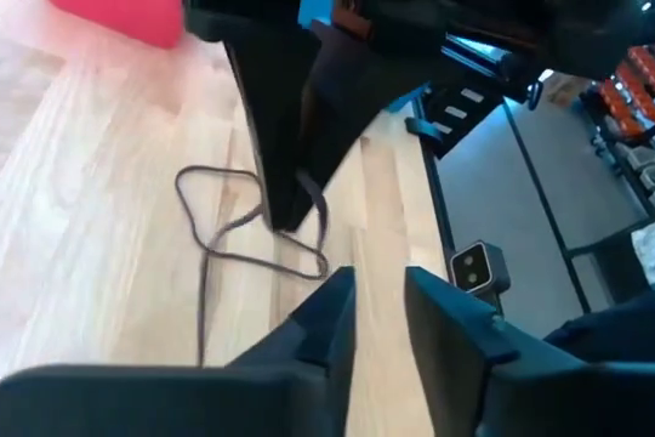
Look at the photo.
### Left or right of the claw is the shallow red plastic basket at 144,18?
Left

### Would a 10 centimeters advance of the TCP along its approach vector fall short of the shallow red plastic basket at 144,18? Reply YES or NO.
YES

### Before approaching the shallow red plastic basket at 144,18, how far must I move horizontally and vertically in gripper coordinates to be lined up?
Left: 19.2 centimeters and up: 10.8 centimeters

